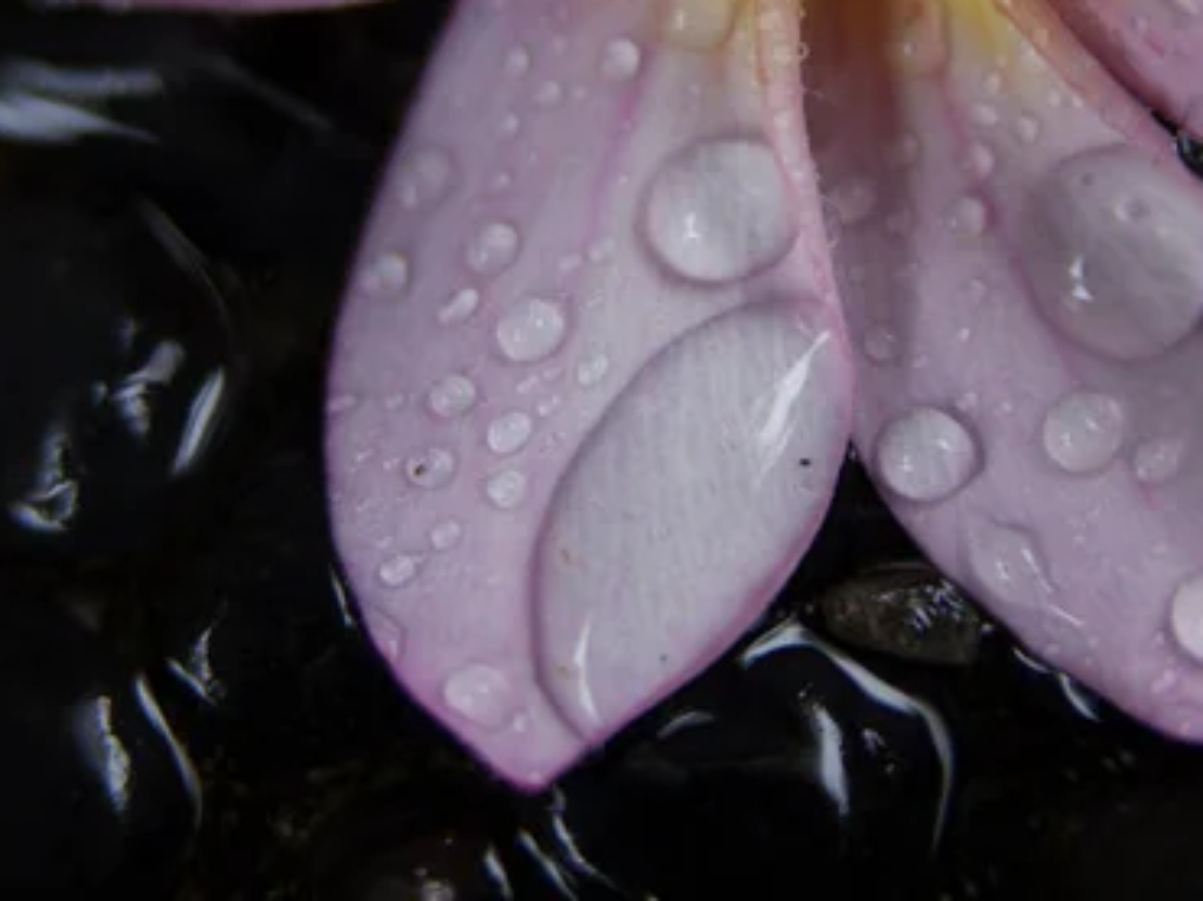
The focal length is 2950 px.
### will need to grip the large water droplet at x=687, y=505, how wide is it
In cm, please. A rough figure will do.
The width of the large water droplet at x=687, y=505 is 1 cm.

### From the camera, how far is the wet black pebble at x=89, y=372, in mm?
In this image, the depth of the wet black pebble at x=89, y=372 is roughly 134 mm.

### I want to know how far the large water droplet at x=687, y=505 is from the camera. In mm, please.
The camera sees the large water droplet at x=687, y=505 at a depth of 115 mm.

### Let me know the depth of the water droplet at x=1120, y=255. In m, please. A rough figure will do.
In camera coordinates, the water droplet at x=1120, y=255 has a depth of 0.12 m.

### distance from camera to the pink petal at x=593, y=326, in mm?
The pink petal at x=593, y=326 appears at a camera distance of 117 mm.

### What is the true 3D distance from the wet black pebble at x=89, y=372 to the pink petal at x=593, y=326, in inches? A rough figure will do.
The straight-line distance between the wet black pebble at x=89, y=372 and the pink petal at x=593, y=326 is 1 in.

